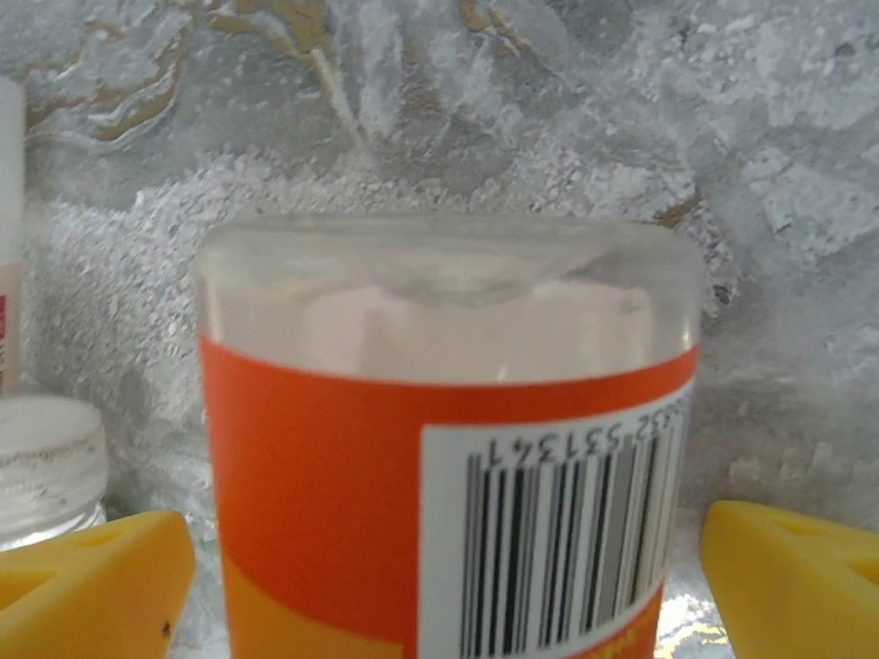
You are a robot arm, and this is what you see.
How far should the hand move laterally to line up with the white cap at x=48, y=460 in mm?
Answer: Maybe 85 millimetres left.
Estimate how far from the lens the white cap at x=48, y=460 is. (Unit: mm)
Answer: I'd say 113 millimetres.
